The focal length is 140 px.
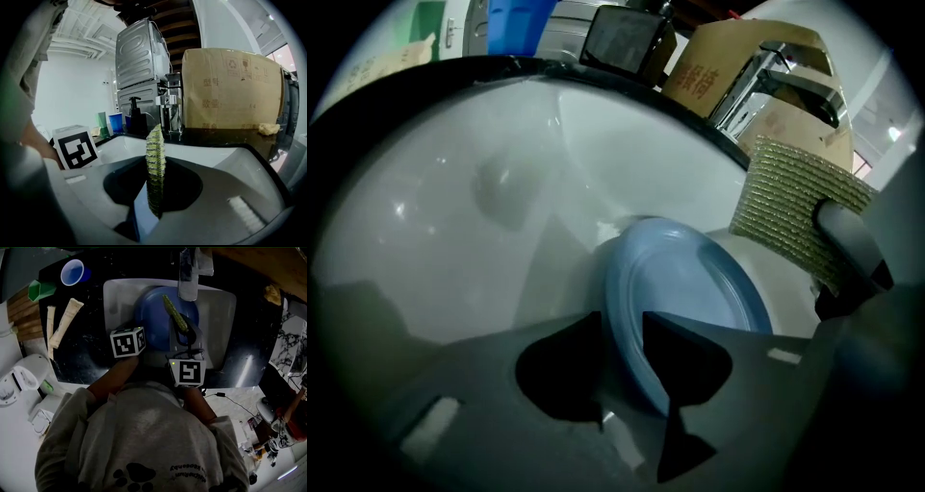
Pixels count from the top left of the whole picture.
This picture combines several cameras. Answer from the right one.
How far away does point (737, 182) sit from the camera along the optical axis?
0.533ft

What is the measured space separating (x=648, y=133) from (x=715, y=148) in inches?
3.20

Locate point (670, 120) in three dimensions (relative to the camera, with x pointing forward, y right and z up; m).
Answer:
(0.115, 0.051, 0.121)

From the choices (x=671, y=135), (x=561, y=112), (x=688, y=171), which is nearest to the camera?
(x=561, y=112)

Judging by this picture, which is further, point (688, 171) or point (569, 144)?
point (688, 171)

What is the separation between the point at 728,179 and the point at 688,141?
0.084 meters

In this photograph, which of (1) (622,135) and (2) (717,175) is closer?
(1) (622,135)

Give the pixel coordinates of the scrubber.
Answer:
[795, 215]

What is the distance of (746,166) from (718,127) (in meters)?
0.065

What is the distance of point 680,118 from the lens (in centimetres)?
11.0

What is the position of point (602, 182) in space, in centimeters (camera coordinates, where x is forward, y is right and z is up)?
(15.8, -1.8, 6.9)

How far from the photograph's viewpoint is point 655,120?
11.6 centimetres

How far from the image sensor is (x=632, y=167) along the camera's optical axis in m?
0.152

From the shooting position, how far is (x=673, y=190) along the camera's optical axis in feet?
0.573

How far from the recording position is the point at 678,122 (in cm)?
11.6

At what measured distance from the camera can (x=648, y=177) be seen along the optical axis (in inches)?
6.31

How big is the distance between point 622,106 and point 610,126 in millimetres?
22

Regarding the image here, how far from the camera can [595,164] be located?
0.479ft
